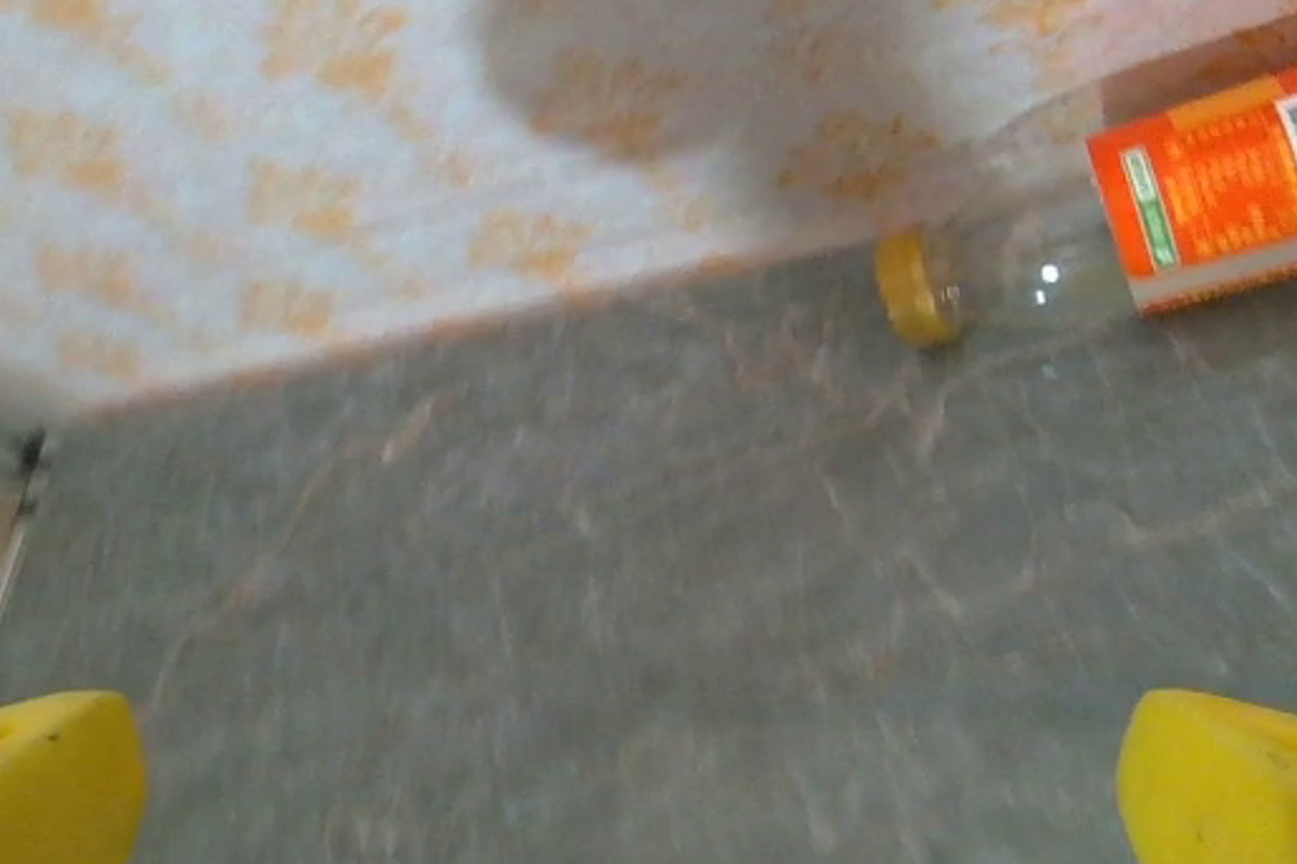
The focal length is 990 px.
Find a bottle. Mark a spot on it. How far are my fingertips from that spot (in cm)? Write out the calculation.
Where the fingertips would meet: pixel (631, 737), depth ≈ 9.3 cm
Bottle: pixel (1268, 180), depth ≈ 26.7 cm
Forward = object depth − fingertip depth = 26.7 − 9.3 = 17.4 cm
Right of the fingertips ≈ 17.5 cm
Down from the fingertips ≈ -8.6 cm
Total distance = √(forward² + right² + down²) = √(17.4² + 17.5² + (-8.6)²) = 26.1 cm
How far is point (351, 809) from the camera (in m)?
0.38
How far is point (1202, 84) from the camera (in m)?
0.32
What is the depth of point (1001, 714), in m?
0.29
